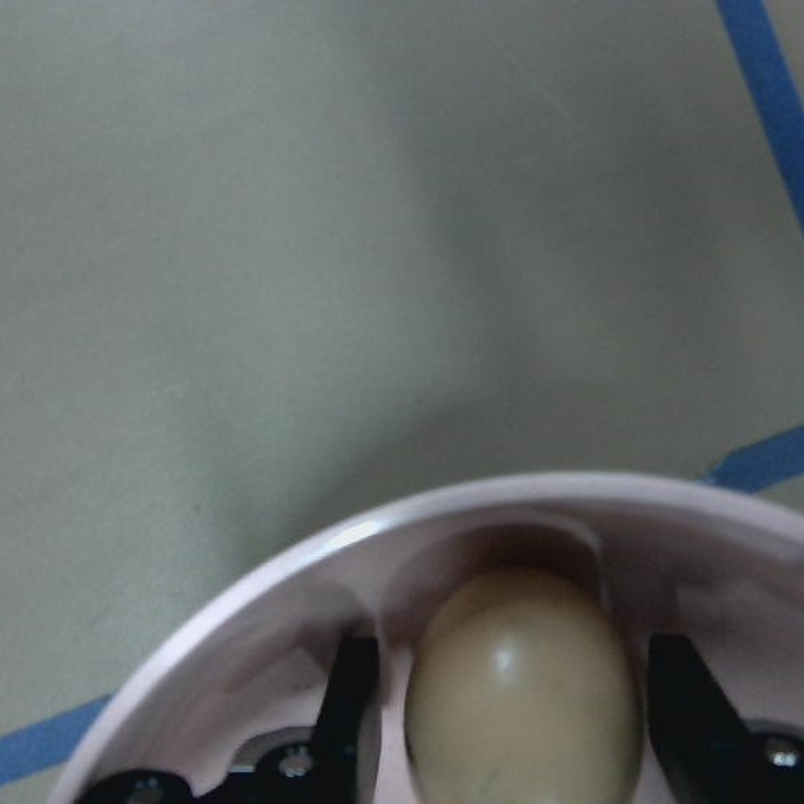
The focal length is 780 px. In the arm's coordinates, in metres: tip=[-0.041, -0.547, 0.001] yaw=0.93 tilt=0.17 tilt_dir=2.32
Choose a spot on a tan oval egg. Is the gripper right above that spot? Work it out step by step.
Tan oval egg: at (523, 716)
Spot straight below the gripper: (512, 683)
Error right in the picture ≈ 0.000 m
Error up in the picture ≈ 0.001 m
Picture right, in the arm's axes = (cos(yaw), sin(yaw)) = (cos(0.93), sin(0.93)) = (0.598, 0.802)
Picture up, in the arm's axes = (-sin(yaw), cos(yaw)) = (-0.802, 0.598)
Move = error right * picture right + error up * picture up = 0.000 * (0.598, 0.802) + 0.001 * (-0.802, 0.598) = (-0.001, 0.001) m
New position = tip + move = (-0.041, -0.547) + (-0.001, 0.001) = (-0.042, -0.546) m
Distance to move = sqrt((-0.001)^2 + 0.001^2) = 0.001 m
Lined up (within 0.02 m)? 0.001 < 0.02, so yes
